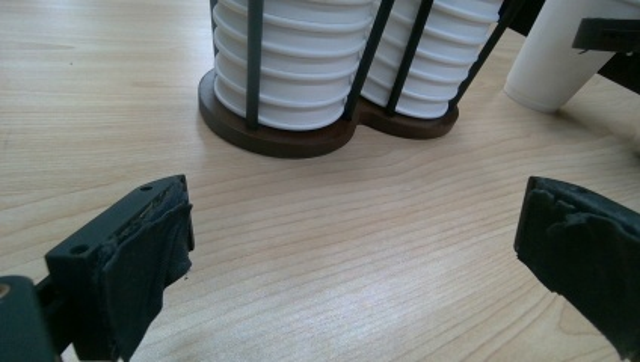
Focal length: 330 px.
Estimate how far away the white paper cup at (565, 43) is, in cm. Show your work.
True size: about 7.0 cm
Opposite edges: (535, 22), (598, 67)
Size in the image = sqrt((598 - 535)^2 + (67 - 22)^2) = 77 px
Distance = focal length * true size / size in the image = 330 * 7.0 / 77 = 30.0 cm
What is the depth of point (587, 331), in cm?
14.9
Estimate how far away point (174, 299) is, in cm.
12.0
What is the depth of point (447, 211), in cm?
18.9
